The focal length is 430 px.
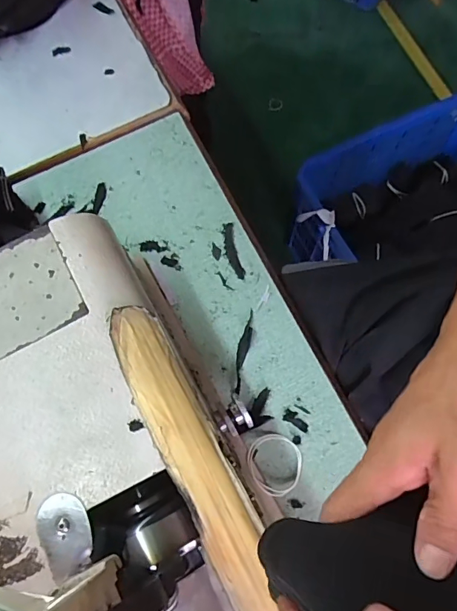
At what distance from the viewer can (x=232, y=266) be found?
501mm

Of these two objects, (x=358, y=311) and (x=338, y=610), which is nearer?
(x=338, y=610)

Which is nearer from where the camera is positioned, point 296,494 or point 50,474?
point 50,474

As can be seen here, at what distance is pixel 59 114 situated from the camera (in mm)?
574

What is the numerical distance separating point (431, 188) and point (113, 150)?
3.069ft

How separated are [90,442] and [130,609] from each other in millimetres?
134

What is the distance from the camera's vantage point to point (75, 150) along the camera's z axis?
0.548 meters

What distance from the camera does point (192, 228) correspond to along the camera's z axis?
51.7cm

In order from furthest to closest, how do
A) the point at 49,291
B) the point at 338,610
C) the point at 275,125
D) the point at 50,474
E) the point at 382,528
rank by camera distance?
the point at 275,125, the point at 49,291, the point at 50,474, the point at 382,528, the point at 338,610

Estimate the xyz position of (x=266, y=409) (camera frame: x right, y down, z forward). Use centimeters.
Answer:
(3.8, 10.8, 44.1)

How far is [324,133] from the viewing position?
61.22 inches

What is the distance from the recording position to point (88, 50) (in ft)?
1.955

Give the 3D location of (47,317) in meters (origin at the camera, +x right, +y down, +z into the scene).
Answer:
(-0.142, 0.010, 0.330)

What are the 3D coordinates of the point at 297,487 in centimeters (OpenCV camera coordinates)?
(6.7, 17.9, 41.4)

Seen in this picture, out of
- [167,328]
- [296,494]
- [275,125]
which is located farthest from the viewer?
[275,125]

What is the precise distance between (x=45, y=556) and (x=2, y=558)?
0.029m

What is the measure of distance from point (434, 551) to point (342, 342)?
283 mm

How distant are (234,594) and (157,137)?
502 mm

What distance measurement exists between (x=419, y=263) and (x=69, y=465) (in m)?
0.393

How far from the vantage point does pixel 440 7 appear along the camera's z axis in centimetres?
160.4

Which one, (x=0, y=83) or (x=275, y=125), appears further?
(x=275, y=125)

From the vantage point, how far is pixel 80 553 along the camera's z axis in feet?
0.880

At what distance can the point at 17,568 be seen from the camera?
0.266 meters
